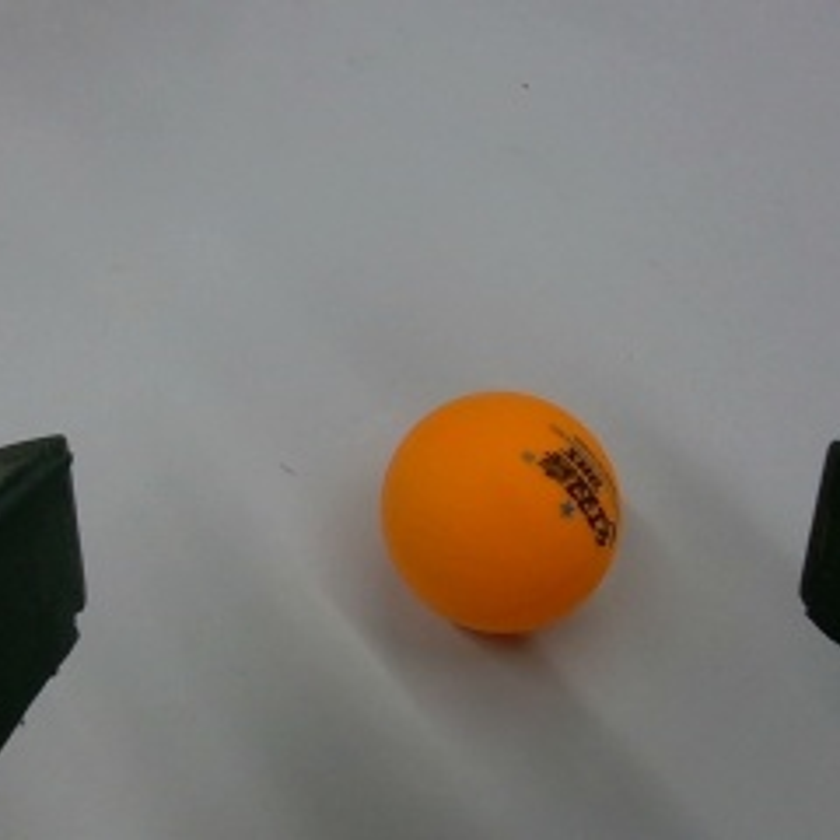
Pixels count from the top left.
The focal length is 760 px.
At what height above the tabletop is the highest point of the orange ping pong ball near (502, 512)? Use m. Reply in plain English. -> Its top is 0.039 meters up.
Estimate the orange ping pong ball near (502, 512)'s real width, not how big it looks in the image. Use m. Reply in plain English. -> Around 0.037 meters across.
